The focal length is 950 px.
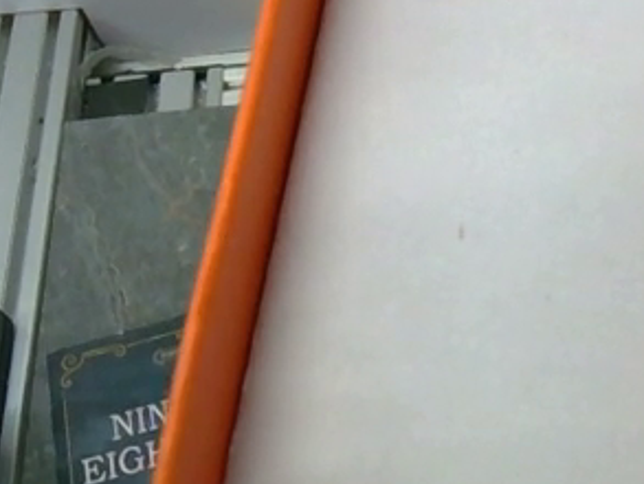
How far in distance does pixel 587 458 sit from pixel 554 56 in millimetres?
35

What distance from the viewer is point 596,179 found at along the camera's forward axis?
0.256ft

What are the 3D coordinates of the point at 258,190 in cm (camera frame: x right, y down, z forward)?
(-0.5, -0.4, 8.7)

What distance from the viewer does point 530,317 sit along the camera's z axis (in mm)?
76

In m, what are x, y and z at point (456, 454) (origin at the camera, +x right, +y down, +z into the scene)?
(0.011, 0.017, 0.074)

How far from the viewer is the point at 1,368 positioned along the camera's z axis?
531 mm

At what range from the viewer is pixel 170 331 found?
519 millimetres

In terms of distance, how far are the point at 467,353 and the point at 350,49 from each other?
0.031 meters

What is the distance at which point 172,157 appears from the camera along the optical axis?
591 millimetres

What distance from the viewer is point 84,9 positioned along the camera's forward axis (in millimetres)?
663

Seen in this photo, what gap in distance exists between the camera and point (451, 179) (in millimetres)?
82

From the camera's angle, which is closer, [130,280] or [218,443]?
[218,443]

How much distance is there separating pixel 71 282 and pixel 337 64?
48.9cm

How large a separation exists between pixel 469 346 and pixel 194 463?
0.96 inches

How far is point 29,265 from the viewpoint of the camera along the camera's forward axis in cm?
57.0

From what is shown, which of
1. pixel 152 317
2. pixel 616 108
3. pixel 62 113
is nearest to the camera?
pixel 616 108

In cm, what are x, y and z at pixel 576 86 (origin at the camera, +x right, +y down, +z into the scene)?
(2.2, -1.4, 8.1)

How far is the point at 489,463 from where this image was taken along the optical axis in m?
0.073

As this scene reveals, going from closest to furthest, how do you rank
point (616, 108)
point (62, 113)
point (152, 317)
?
1. point (616, 108)
2. point (152, 317)
3. point (62, 113)

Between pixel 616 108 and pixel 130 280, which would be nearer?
pixel 616 108

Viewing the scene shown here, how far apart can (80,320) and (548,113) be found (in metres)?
0.490

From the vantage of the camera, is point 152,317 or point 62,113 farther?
point 62,113
